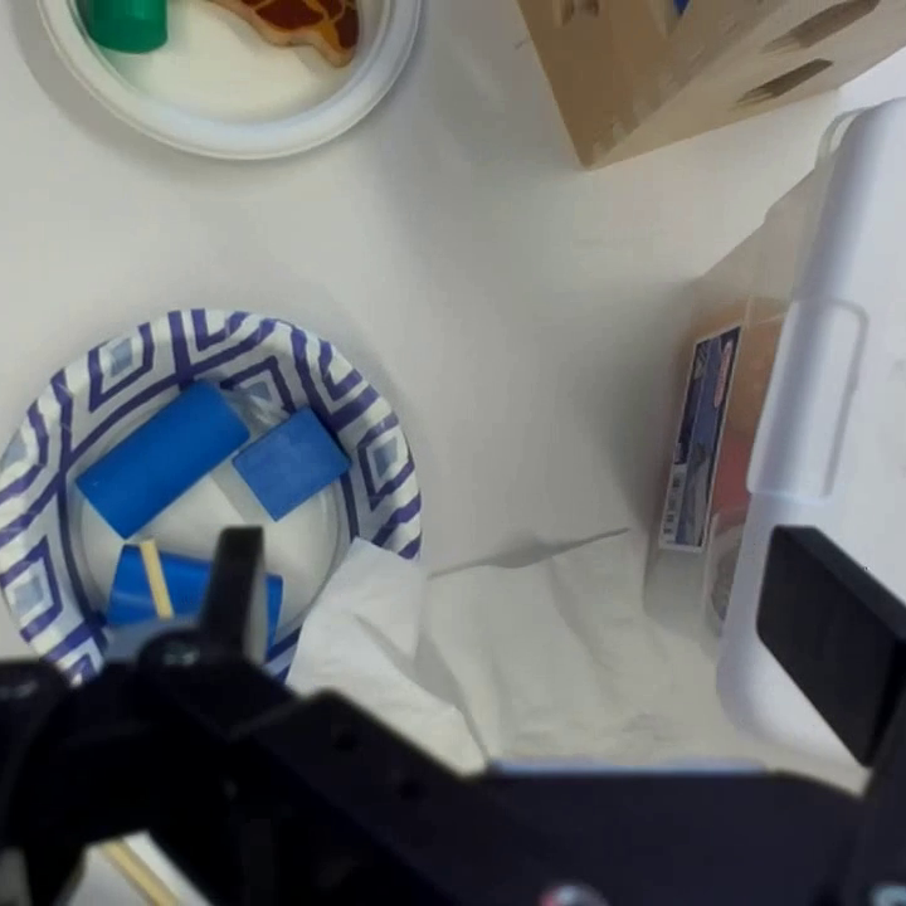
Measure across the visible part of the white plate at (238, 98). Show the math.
Physical size ~ 12.6 cm
Edge pixels: (79, 79), (395, 79)
Size in pixels = 395 - 79 = 316 px
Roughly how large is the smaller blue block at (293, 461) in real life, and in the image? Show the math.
Physical size ~ 3.7 cm
Edge pixels: (253, 490), (331, 435)
Size in pixels = sqrt((331 - 253)**2 + (490 - 435)**2) = 95 px
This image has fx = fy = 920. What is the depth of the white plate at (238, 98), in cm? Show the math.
Depth = focal length * physical size / size in pixels = 920 * 12.6 / 316 = 36.7 cm
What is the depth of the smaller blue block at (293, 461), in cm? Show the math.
Depth = focal length * physical size / size in pixels = 920 * 3.7 / 95 = 35.8 cm
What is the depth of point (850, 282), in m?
0.28
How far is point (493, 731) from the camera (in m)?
0.38
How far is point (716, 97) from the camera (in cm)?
36.0
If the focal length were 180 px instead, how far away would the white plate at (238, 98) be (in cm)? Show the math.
Depth = focal length * physical size / size in pixels = 180 * 12.6 / 316 = 7.2 cm
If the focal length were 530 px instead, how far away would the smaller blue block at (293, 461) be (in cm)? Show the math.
Depth = focal length * physical size / size in pixels = 530 * 3.7 / 95 = 20.6 cm
